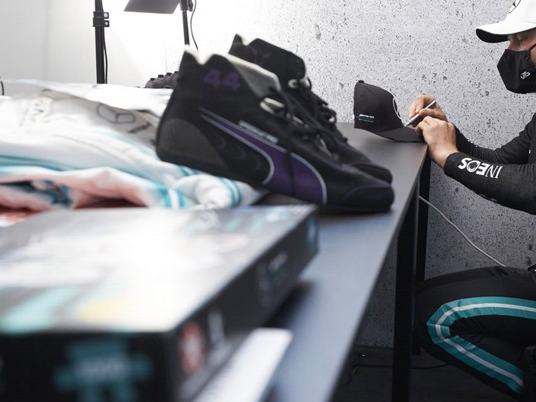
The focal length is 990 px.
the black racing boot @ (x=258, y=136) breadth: 11 centimetres
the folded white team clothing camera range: 112 centimetres
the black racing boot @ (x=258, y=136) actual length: 28 centimetres
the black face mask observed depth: 204 centimetres
